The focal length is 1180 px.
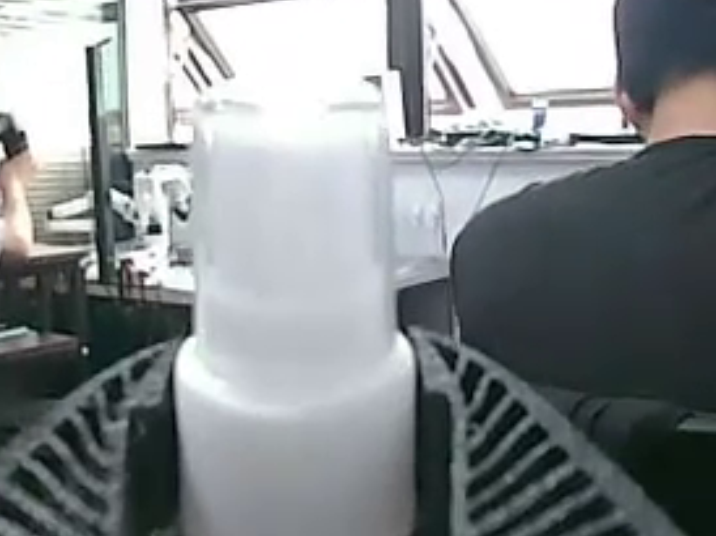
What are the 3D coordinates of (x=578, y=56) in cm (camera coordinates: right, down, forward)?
(46.1, -44.1, 244.3)

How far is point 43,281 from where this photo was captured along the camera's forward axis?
7.001ft

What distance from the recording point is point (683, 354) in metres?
0.829

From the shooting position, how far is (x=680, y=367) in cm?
82.9

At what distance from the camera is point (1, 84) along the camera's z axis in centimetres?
324.9

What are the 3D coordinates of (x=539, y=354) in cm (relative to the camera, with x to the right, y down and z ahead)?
(13.6, 6.4, 89.7)

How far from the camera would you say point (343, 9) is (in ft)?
9.344

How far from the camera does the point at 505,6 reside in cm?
254.8

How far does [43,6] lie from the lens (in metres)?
3.311

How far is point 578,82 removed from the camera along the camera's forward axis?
245.1cm

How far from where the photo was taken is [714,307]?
82.2 cm
